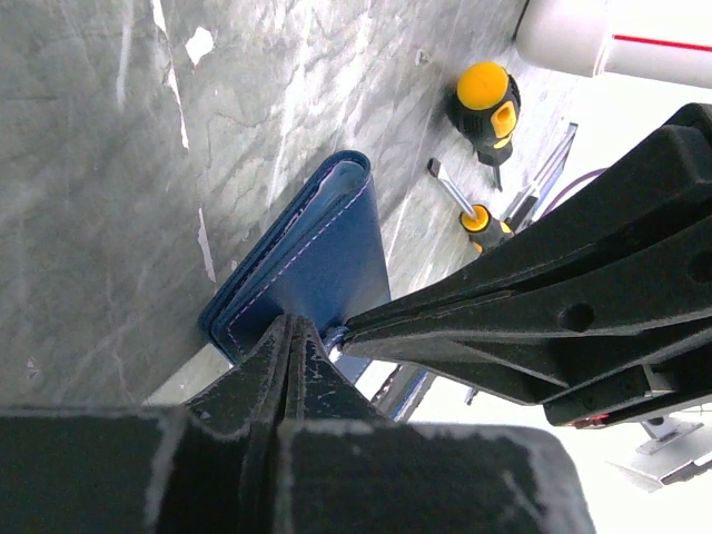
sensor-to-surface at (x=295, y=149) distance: 141 mm
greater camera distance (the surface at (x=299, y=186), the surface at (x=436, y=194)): The surface at (x=436, y=194)
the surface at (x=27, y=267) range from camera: 83 mm
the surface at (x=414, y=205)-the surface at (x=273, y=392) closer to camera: The surface at (x=273, y=392)
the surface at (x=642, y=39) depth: 249 mm
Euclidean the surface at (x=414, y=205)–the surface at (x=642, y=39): 138 mm
